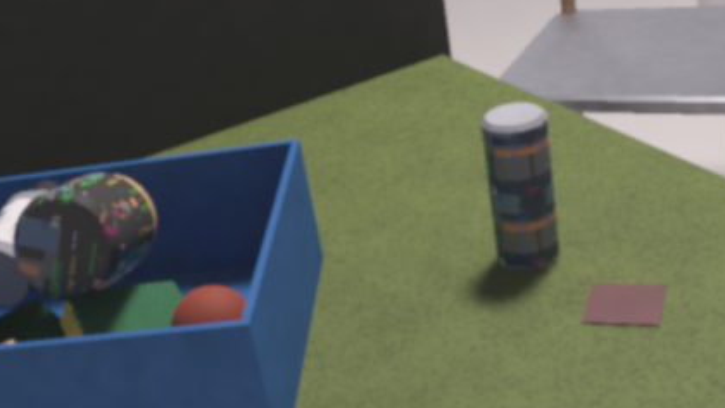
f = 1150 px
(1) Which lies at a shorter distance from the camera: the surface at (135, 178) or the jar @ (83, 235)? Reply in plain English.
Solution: That would be the jar @ (83, 235).
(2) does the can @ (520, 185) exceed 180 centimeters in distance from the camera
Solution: No
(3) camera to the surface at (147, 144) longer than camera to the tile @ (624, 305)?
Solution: Yes
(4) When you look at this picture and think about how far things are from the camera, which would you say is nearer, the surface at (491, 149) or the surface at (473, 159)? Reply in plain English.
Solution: That would be the surface at (491, 149).
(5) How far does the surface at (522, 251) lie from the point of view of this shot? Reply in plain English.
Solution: Close to 97.3 centimeters.
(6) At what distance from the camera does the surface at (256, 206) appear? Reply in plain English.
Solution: Roughly 103.9 centimeters.
